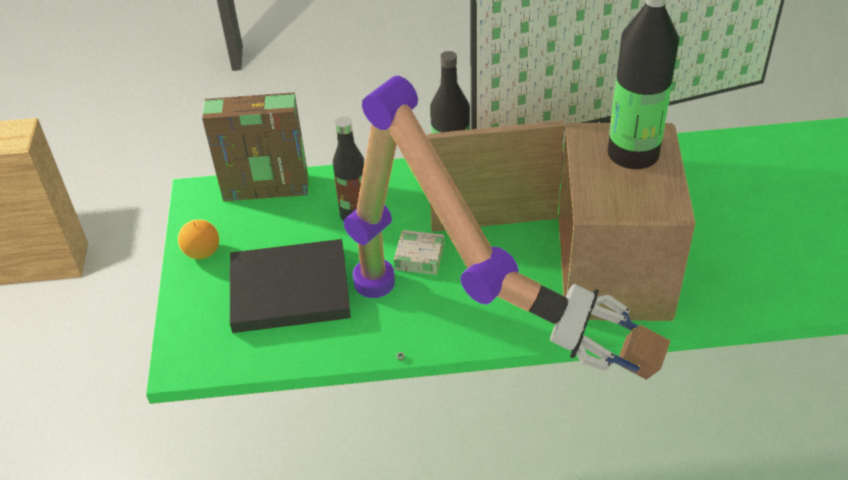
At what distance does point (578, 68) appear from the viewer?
70.22 inches

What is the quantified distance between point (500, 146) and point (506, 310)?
29.2 cm

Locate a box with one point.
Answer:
[288, 286]

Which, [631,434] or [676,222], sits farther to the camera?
[631,434]

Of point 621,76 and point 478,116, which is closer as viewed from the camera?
point 621,76

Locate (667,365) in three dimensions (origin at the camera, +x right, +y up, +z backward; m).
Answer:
(0.629, -0.324, -2.564)

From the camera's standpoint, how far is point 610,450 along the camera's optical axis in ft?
7.853

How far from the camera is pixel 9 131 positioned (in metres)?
2.575

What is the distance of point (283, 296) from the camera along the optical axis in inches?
69.62

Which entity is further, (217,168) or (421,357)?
(217,168)

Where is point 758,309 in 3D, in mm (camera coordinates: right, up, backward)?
(587, -122, -1742)

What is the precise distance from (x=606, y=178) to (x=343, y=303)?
505 mm

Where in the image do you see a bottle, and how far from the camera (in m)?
[347, 168], 1.829 m

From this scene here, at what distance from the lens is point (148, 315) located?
2752mm

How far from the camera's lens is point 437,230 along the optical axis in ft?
6.241

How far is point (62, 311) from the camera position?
2775 mm

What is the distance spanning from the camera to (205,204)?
1.986 m

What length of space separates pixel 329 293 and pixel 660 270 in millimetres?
576

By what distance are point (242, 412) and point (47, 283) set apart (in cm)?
77.5
